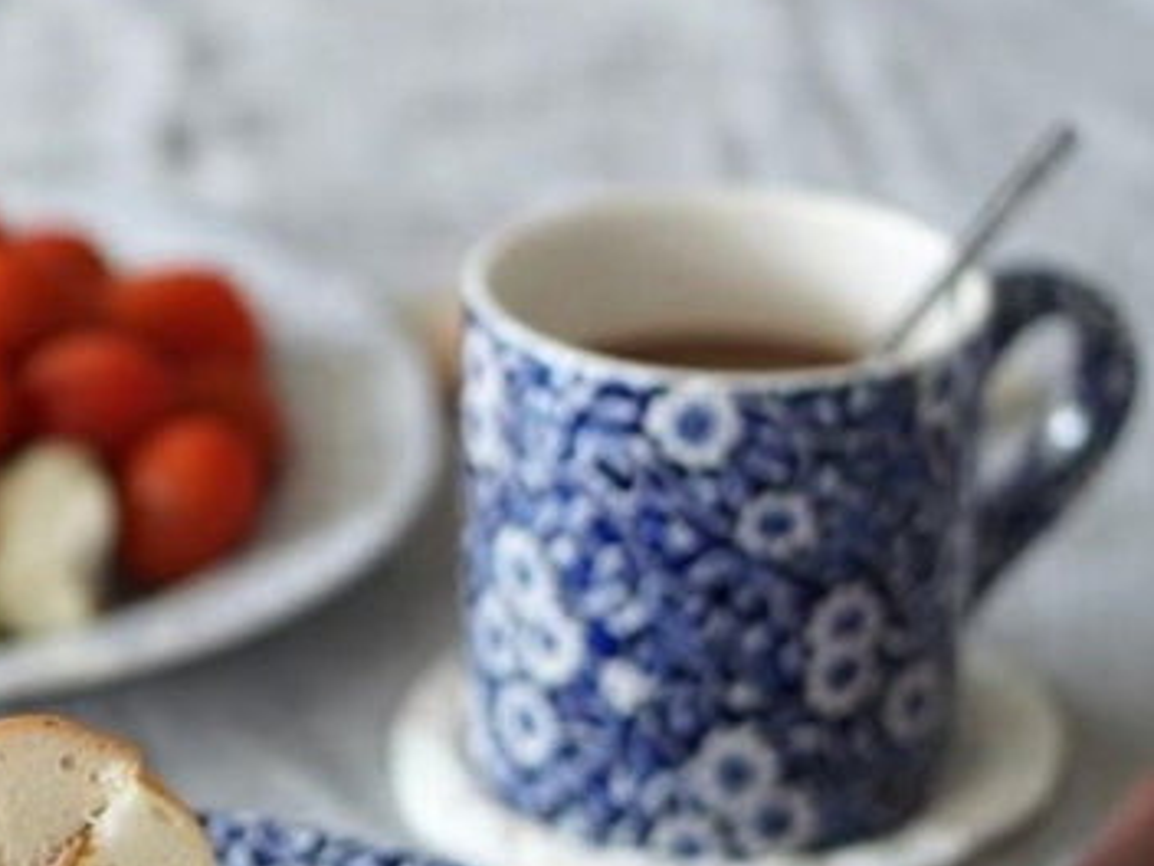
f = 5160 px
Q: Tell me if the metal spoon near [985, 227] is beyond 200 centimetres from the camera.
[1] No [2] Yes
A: [1]
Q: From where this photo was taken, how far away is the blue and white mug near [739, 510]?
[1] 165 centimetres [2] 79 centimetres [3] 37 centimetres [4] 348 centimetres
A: [2]
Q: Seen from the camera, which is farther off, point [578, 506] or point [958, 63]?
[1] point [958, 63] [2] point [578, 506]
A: [1]
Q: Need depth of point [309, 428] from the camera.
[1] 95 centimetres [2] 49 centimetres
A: [1]
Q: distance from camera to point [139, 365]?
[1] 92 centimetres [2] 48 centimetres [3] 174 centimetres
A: [1]
